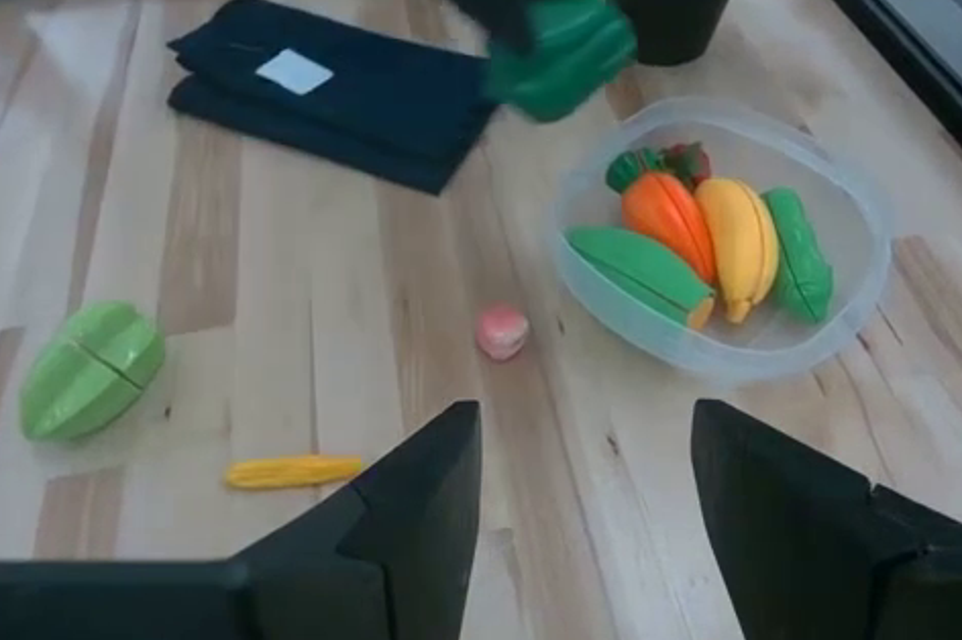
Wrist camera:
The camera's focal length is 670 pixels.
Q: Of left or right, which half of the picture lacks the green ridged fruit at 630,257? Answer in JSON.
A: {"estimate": "left"}
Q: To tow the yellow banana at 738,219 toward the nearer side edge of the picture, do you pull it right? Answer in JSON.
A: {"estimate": "yes"}
